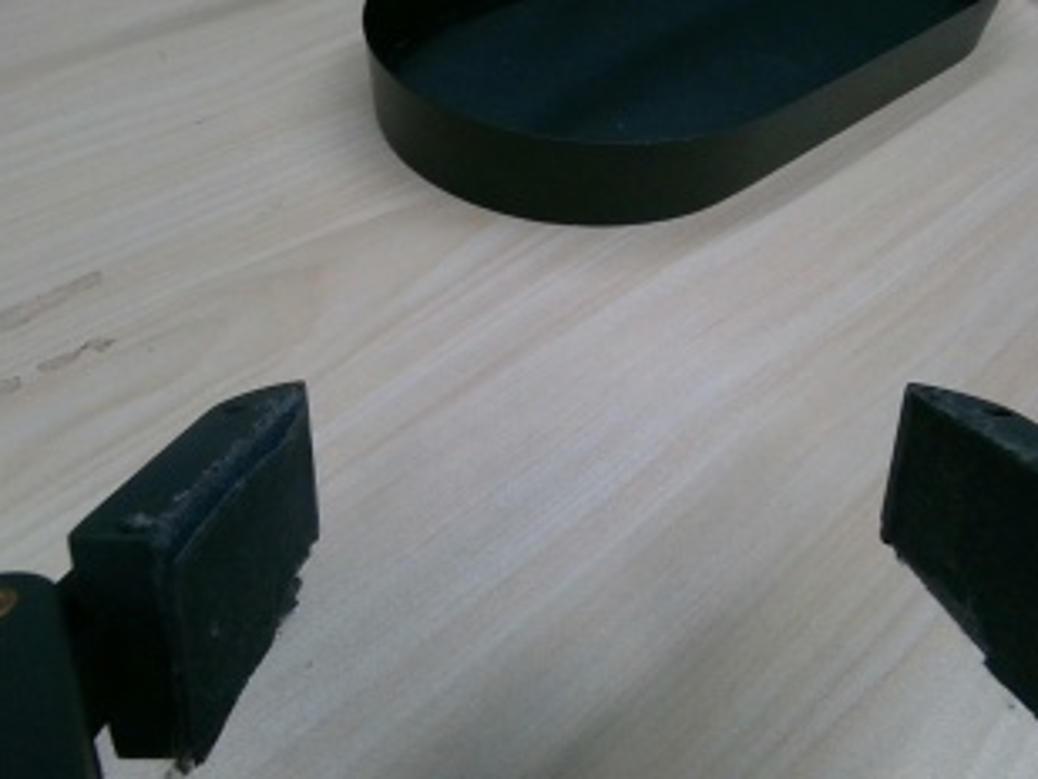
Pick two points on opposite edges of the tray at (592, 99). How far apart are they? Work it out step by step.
Actual span ~ 19.2 cm
Edge pixels: (374, 99), (891, 99)
Apparent span = 891 - 374 = 517 px
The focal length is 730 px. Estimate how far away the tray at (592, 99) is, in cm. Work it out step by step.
Distance = focal length * actual span / apparent span = 730 * 19.2 / 517 = 27.1 cm
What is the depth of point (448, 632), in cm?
15.2
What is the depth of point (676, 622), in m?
0.15
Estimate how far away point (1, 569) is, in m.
0.16
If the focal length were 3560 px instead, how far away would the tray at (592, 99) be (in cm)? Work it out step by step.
Distance = focal length * actual span / apparent span = 3560 * 19.2 / 517 = 132.2 cm
